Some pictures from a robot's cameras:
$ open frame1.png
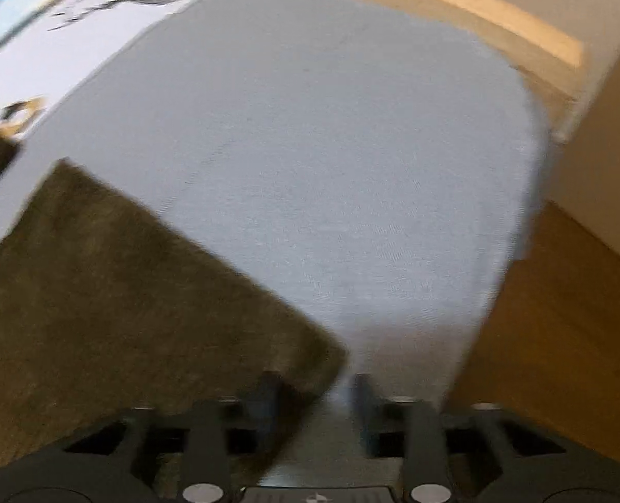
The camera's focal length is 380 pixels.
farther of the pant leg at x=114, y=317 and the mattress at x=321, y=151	the mattress
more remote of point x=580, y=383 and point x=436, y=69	point x=580, y=383
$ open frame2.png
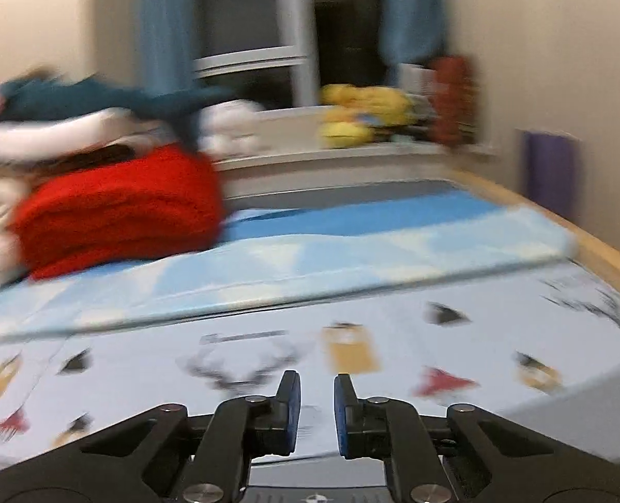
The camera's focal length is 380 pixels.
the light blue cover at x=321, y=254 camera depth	83.8 centimeters
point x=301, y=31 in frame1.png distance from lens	30.3 centimeters
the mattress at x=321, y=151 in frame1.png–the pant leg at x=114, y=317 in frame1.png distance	15.3 centimeters
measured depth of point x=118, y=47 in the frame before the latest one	32.5 centimeters
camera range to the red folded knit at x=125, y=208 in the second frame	82.8 centimeters
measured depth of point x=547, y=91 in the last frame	115.3 centimeters
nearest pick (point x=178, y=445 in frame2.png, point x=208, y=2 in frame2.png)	point x=178, y=445 in frame2.png
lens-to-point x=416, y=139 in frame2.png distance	144.1 centimeters
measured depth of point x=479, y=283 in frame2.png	66.2 centimeters
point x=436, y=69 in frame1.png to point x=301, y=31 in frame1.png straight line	12.1 centimeters
